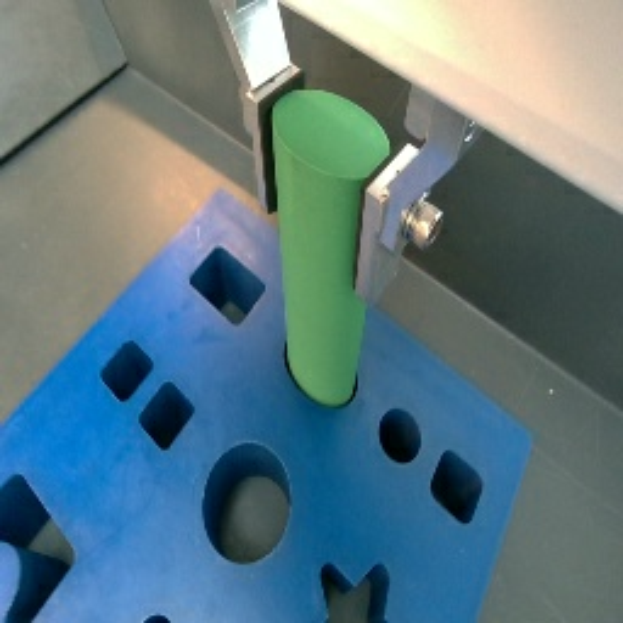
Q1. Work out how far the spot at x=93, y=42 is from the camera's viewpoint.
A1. Looks like 0.382 metres.

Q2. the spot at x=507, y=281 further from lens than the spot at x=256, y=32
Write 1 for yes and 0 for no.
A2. 1

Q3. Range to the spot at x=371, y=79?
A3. It's roughly 0.248 metres from the lens.

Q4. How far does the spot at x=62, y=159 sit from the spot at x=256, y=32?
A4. Close to 0.304 metres.

